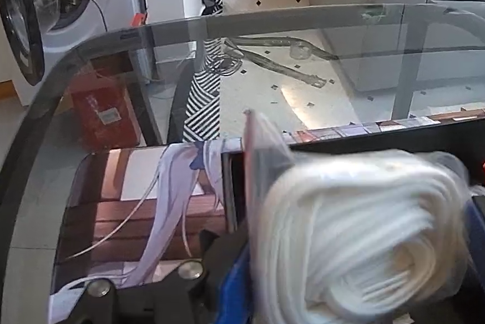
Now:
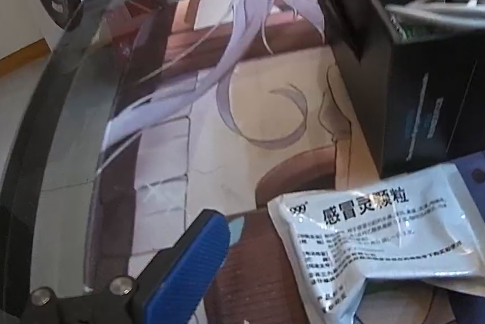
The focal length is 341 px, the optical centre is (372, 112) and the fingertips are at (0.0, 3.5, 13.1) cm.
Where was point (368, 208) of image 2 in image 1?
out of view
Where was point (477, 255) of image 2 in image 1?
out of view
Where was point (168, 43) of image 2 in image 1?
[97, 213]
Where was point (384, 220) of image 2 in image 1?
out of view
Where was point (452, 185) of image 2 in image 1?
out of view
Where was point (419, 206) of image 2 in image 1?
out of view
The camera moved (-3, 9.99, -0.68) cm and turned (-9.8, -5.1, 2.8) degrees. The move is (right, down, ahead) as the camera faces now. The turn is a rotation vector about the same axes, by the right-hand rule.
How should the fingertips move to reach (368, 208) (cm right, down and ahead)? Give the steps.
Same point in image 1: out of view, so can't triangulate
Estimated depth ~ 13.2 cm
Right of the camera = (x - centre x) * depth / focal length = (368 - 372) * 13.2 / 341 = -0.2 cm
Down from the camera = (y - centre y) * depth / focal length = (208 - 112) * 13.2 / 341 = 3.7 cm
From the fingertips = (right, down, depth) - fingertips = (-0.2, 3.7, 13.2) - (0.0, 3.5, 13.1) = (-0.2, 0.2, 0.1) cm
Between the fingers? yes
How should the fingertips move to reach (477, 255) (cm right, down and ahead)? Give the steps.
Same point in image 1: out of view, so can't triangulate
Estimated depth ~ 11.2 cm
Right of the camera ~ 3.8 cm
Down from the camera ~ 5.2 cm
From the fingertips = (right, down, depth) - fingertips = (3.8, 5.2, 11.2) - (0.0, 3.5, 13.1) = (3.8, 1.7, -1.9) cm
Between the fingers? maybe
